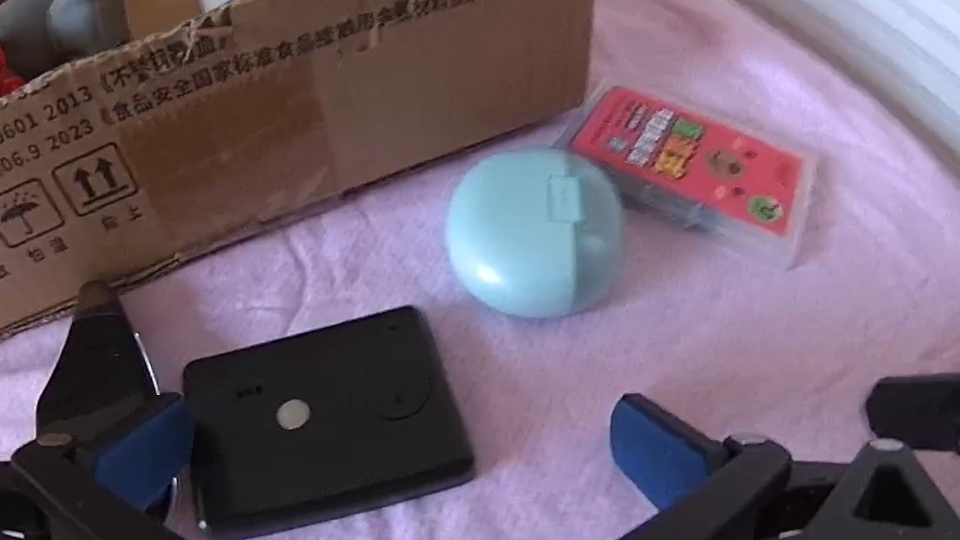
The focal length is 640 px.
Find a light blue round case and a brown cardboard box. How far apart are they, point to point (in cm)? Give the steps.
Light blue round case: at (536, 219), depth ≈ 16.9 cm
Brown cardboard box: at (131, 161), depth ≈ 16.1 cm
Offset in the image plane ≈ 11.0 cm
Depth offset = 16.9 - 16.1 = 0.8 cm
Distance = sqrt(offset in the image plane^2 + depth offset^2) = sqrt(11.0^2 + 0.8^2) = 11.0 cm
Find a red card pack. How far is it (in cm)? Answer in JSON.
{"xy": [698, 169], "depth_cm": 19.2}
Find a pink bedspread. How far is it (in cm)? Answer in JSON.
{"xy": [893, 285], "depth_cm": 16.4}
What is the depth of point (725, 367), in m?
0.156
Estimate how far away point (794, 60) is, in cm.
24.2
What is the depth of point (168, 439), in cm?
12.4
